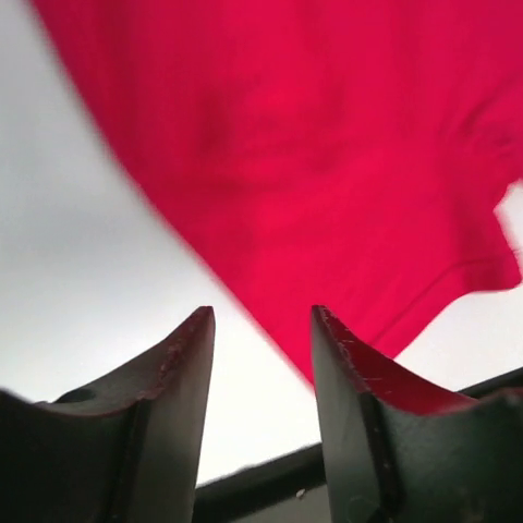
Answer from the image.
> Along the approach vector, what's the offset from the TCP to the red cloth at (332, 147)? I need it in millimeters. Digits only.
93
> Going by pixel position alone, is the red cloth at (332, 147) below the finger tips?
no
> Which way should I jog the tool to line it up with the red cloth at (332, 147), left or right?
right
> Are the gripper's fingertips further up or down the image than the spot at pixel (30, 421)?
up
